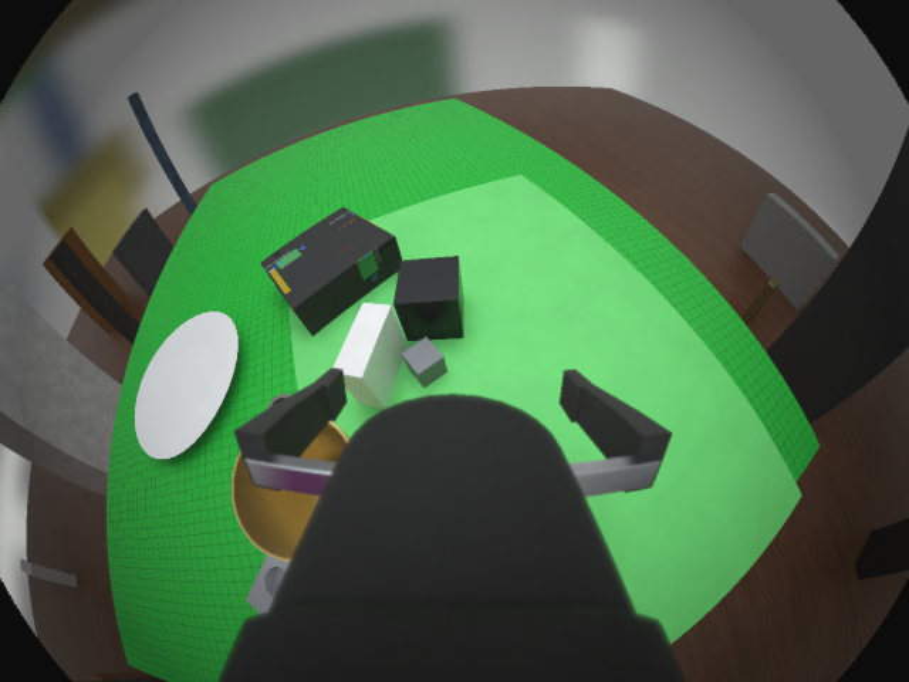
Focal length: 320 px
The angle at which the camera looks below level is 55°.
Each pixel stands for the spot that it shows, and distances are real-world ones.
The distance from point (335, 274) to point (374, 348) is 12 cm.
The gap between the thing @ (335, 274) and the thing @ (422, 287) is 5 cm.
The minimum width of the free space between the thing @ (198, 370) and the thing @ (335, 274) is 7 cm.
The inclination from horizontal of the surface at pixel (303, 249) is 0°.
